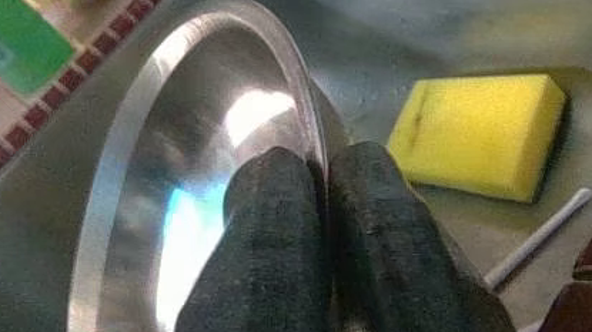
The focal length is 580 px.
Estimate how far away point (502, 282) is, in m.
0.270
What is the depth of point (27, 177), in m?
0.423
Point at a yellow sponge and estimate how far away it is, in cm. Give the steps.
Position in the image: (478, 133)
Edges: (398, 117), (555, 142)
Apparent size = √((555 - 398)² + (142 - 117)²) = 159 px
True size ≈ 9.1 cm
Depth = focal length · true size / apparent size = 580 · 9.1 / 159 = 33.2 cm
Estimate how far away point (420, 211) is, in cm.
7.3
